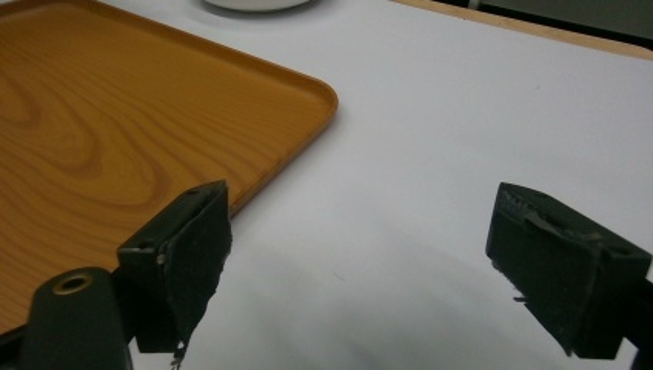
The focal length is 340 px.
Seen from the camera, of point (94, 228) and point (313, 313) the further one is point (94, 228).
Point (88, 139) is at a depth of 21.5 cm.
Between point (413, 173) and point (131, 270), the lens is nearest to point (131, 270).
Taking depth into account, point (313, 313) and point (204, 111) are 16.4 cm apart.
